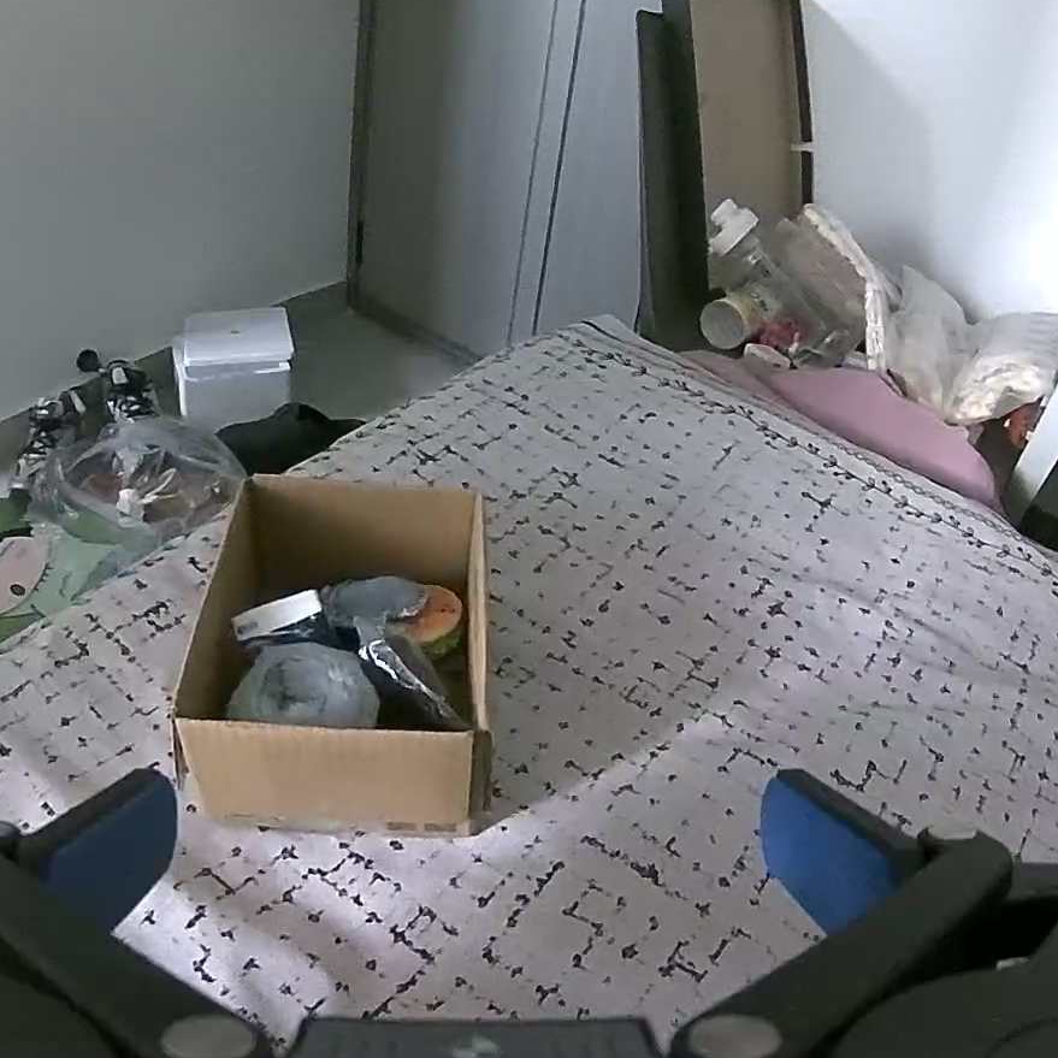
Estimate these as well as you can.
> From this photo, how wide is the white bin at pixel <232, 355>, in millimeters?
My estimate is 201 mm.
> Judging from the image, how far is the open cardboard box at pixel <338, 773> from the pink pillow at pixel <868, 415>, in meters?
Best guess: 0.684 m.
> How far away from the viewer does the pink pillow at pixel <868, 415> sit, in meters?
It's roughly 0.847 m from the lens.
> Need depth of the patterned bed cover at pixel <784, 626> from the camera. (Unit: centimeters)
The patterned bed cover at pixel <784, 626> sits about 61.5 cm away.
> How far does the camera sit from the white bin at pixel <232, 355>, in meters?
Somewhere near 1.470 m.
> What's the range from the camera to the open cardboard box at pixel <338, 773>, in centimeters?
Roughly 42.4 cm from the viewpoint.
